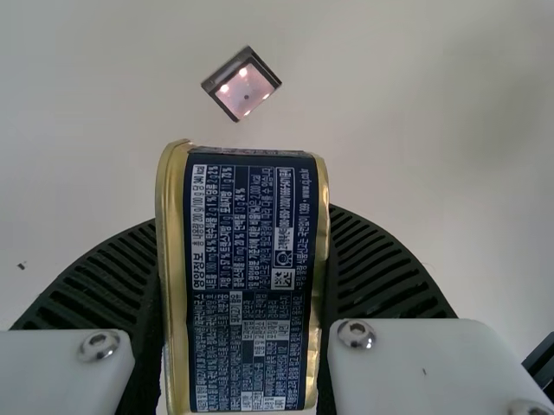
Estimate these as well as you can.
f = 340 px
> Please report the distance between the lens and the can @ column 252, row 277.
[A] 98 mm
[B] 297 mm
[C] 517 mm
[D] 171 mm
A
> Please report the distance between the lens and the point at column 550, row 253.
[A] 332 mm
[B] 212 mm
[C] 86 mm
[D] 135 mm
A
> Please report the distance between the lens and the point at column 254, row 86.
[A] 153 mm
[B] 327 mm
B
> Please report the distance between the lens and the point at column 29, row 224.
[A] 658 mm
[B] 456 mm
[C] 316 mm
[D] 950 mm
C
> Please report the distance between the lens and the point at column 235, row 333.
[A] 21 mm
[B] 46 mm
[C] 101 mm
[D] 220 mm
C
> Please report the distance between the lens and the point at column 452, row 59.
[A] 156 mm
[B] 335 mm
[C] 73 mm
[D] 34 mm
B
